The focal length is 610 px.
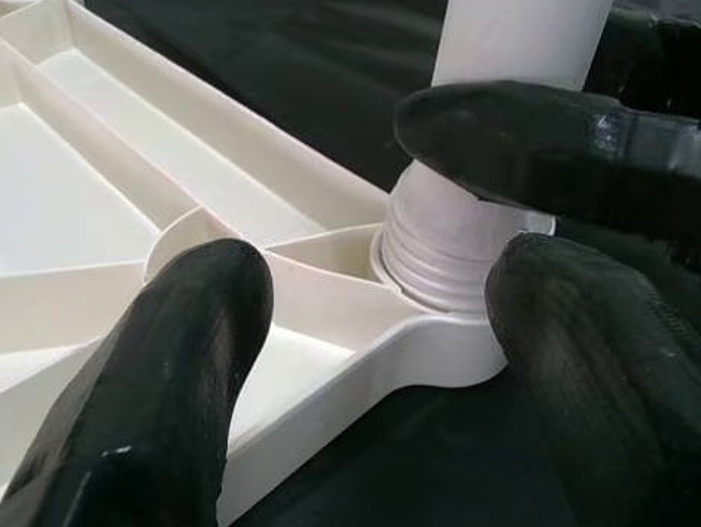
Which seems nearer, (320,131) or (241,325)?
(241,325)

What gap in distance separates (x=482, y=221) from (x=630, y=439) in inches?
3.82

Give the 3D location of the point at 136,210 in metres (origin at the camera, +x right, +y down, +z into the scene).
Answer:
(-0.083, -0.020, 0.234)

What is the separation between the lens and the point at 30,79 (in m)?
0.28

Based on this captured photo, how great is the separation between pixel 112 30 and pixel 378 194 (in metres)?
0.21

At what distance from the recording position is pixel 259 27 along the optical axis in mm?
362

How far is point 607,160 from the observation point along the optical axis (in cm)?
10.4

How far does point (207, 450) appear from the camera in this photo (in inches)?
2.65

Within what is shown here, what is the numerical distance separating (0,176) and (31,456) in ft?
0.74

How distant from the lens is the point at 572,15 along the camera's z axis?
0.12 meters

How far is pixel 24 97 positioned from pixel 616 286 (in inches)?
12.12

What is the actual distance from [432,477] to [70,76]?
30.4 cm

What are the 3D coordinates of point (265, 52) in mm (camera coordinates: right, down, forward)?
(-47, -117, 333)

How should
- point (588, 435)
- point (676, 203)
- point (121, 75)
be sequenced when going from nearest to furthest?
1. point (588, 435)
2. point (676, 203)
3. point (121, 75)

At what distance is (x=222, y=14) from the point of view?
1.231 feet

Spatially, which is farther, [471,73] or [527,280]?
[471,73]

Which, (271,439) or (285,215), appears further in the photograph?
(285,215)

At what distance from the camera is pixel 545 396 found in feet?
0.27

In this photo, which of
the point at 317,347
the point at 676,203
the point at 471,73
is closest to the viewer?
the point at 676,203

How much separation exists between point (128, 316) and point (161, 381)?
0.048ft

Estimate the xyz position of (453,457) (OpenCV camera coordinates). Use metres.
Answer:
(0.027, 0.051, 0.164)

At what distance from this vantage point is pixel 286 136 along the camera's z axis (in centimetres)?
23.3

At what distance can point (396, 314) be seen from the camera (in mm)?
172
